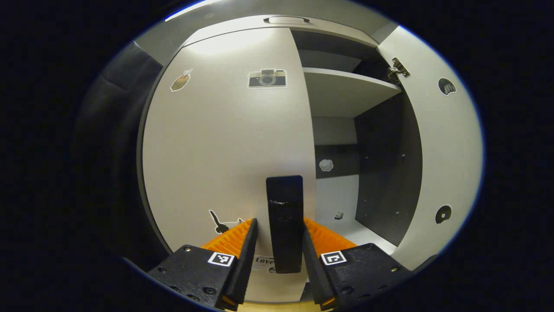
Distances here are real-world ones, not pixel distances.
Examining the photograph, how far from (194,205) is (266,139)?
12.6cm

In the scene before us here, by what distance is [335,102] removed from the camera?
0.974ft

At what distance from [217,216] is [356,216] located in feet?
1.649

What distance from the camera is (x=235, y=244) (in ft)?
0.291

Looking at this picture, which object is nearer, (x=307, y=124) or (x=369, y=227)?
(x=307, y=124)

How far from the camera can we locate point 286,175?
5.54 inches

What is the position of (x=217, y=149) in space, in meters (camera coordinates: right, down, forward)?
(-0.065, -0.011, 0.141)

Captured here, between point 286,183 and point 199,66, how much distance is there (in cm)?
23.1

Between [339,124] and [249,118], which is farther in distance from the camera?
[339,124]

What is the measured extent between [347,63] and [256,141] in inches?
16.12

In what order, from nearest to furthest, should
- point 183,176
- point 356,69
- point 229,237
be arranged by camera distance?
point 229,237 → point 183,176 → point 356,69

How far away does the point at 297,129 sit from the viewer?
14.2 cm

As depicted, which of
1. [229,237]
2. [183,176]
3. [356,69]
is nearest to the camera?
[229,237]

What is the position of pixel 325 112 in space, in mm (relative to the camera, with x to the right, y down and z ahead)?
(147, -153, 378)

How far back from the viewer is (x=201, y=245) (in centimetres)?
14.1

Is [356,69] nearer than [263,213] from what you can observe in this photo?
No

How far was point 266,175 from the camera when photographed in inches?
5.55

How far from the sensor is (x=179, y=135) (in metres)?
0.141

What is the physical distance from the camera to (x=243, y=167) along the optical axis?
141mm

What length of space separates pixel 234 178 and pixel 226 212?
1.88 inches

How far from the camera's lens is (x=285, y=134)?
5.59 inches

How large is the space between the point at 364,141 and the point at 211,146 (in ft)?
1.408

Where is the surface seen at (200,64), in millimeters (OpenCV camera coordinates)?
(-122, -168, 146)
